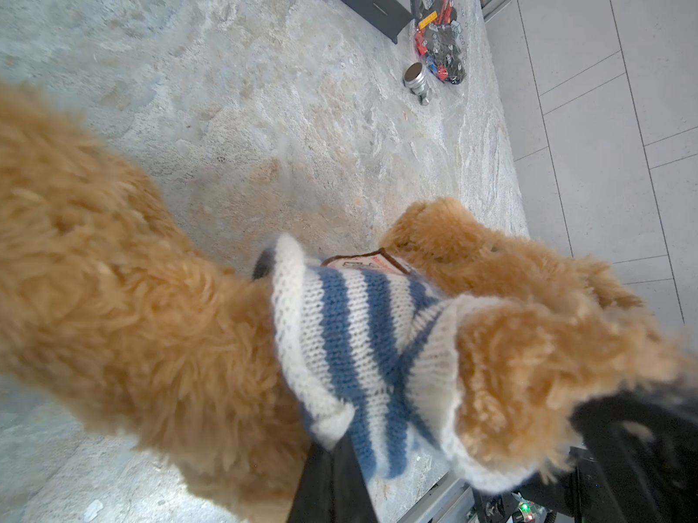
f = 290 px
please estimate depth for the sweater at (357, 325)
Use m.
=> It's 0.087 m away.
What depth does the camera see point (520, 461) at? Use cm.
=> About 7.5 cm.
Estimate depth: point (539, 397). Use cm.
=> About 7.0 cm from the camera.
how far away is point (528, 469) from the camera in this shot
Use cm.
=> Depth: 7.7 cm.
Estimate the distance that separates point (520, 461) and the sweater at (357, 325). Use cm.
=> My estimate is 5.2 cm.
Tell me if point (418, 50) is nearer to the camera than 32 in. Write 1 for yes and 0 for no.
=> 1
